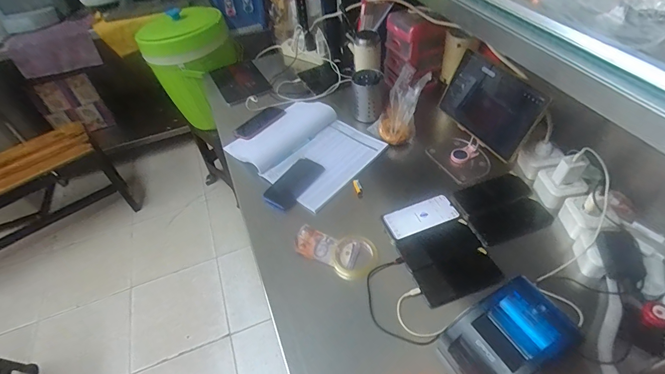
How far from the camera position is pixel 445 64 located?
1091 millimetres

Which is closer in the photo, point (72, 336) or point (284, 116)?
point (284, 116)

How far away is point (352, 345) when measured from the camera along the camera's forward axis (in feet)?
2.096

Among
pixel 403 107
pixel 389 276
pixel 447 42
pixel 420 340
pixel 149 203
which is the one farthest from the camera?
pixel 149 203

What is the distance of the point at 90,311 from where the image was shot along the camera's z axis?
4.852 feet

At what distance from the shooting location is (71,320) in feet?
4.757

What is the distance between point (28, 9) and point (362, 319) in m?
1.247

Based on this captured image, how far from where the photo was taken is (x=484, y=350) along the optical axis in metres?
0.548

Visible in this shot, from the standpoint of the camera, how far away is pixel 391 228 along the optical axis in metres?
0.789

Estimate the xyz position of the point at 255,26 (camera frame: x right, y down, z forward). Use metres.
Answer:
(-0.431, -0.895, 2.000)

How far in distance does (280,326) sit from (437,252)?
35.4 centimetres

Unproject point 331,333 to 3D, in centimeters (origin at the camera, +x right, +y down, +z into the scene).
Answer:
(-0.1, 26.7, 65.5)

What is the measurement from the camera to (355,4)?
3.785 feet

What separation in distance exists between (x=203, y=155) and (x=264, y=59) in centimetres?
67.5

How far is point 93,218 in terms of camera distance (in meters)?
1.653

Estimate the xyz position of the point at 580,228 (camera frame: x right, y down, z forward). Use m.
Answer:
(0.492, 0.082, 0.709)

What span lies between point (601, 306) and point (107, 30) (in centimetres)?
184.0

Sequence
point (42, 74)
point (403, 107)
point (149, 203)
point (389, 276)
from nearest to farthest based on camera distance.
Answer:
point (389, 276) < point (403, 107) < point (42, 74) < point (149, 203)

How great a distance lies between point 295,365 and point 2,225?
5.651ft

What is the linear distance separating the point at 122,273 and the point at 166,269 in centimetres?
18.3

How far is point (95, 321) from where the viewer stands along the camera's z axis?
1.456m

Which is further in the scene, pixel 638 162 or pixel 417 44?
pixel 417 44

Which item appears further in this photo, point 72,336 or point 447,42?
point 72,336
